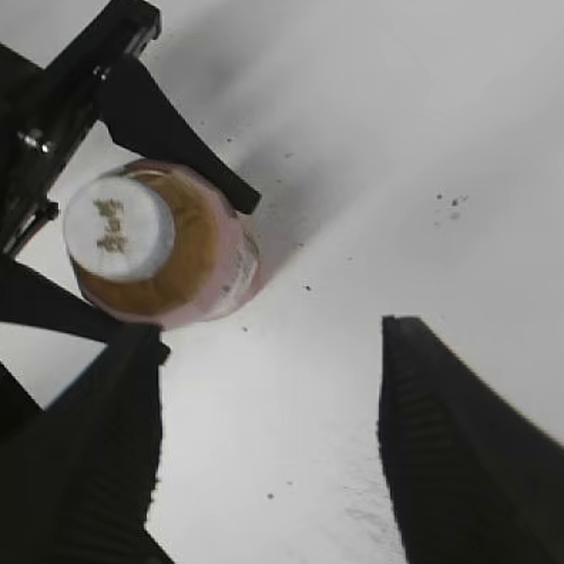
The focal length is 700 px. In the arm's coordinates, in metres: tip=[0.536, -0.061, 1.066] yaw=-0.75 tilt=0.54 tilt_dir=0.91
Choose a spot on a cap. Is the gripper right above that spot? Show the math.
Cap: pixel (118, 227)
Where the gripper would land: (288, 324)
Offset right in the image ≈ -0.045 m
Offset up in the image ≈ 0.034 m
Image right, in the arm's axes = (cos(yaw), sin(yaw)) = (cos(-0.75), sin(-0.75)) = (0.732, -0.682)
Image up, in the arm's axes = (-sin(yaw), cos(yaw)) = (0.682, 0.732)
Move = offset right × image right + offset up × image up = -0.045 × (0.732, -0.682) + 0.034 × (0.682, 0.732) = (-0.010, 0.056) m
New position = tip + move = (0.536, -0.061) + (-0.010, 0.056) = (0.526, -0.005) m
Length of the move = √((-0.010)² + 0.056²) = 0.057 m
Lined up (within 0.02 m)? 0.057 ≥ 0.02, so no
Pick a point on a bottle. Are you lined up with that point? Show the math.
Bottle: pixel (211, 271)
Where the gripper would land: (288, 324)
Offset right in the image ≈ -0.024 m
Offset up in the image ≈ 0.023 m
Image right, in the arm's axes = (cos(yaw), sin(yaw)) = (cos(-0.75), sin(-0.75)) = (0.732, -0.682)
Image up, in the arm's axes = (-sin(yaw), cos(yaw)) = (0.682, 0.732)
Move = offset right × image right + offset up × image up = -0.024 × (0.732, -0.682) + 0.023 × (0.682, 0.732) = (-0.002, 0.033) m
New position = tip + move = (0.536, -0.061) + (-0.002, 0.033) = (0.534, -0.028) m
Length of the move = √((-0.002)² + 0.033²) = 0.033 m
Lined up (within 0.02 m)? 0.033 ≥ 0.02, so no
